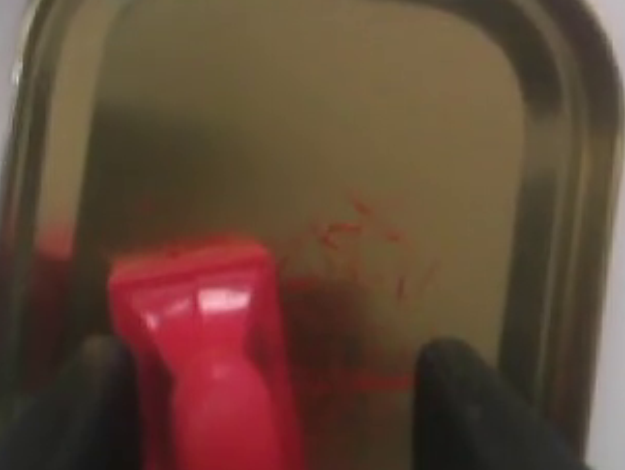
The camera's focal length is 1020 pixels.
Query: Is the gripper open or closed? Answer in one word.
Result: Open
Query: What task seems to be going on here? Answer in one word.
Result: Cleaning
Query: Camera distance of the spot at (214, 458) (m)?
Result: 0.104 m.
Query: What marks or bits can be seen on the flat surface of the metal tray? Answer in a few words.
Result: Scattered thin red streaks or bits
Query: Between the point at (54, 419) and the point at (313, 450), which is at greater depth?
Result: The point at (313, 450).
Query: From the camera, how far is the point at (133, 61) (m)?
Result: 0.138 m.
